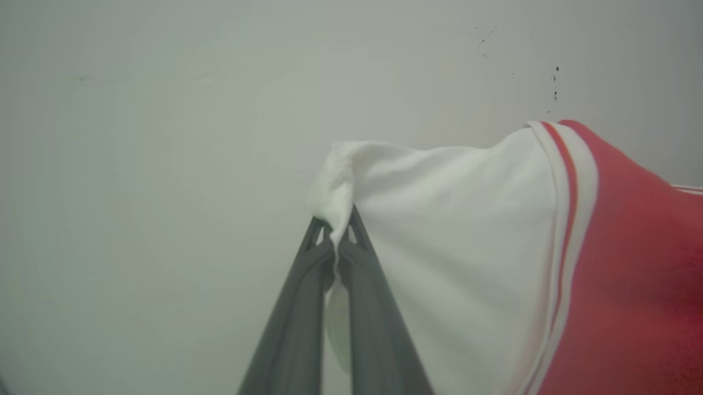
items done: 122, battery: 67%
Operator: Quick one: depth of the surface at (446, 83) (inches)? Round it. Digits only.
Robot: 12
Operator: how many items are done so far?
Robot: 122 items
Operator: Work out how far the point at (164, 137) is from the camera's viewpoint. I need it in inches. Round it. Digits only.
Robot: 12
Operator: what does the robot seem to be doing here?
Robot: it looks like it's picking up or moving a piece of cloth, maybe to fold it.
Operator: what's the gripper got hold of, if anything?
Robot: a pinch of white fabric
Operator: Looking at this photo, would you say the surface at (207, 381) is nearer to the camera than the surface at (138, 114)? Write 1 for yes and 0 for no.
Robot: 0
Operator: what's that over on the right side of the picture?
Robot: it's a piece of red and white fabric, maybe a garment.
